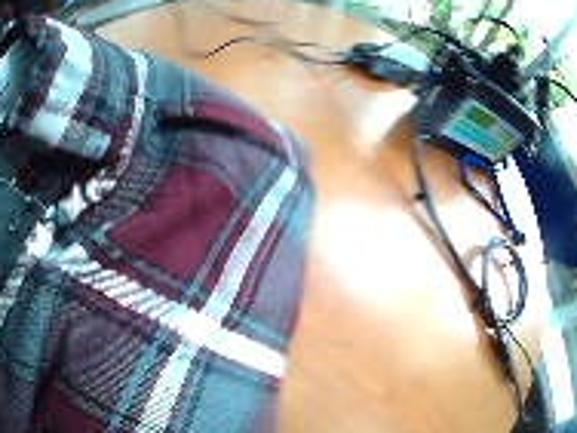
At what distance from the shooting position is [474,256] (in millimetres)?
227

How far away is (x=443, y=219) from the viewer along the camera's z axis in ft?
0.793

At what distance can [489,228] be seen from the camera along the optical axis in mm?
251

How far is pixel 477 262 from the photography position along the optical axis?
0.224 m

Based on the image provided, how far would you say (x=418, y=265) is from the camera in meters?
0.208

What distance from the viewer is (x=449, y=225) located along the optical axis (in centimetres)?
23.9

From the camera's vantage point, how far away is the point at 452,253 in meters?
0.219

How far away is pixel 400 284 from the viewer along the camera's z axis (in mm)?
196

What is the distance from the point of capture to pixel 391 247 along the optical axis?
21.2 centimetres
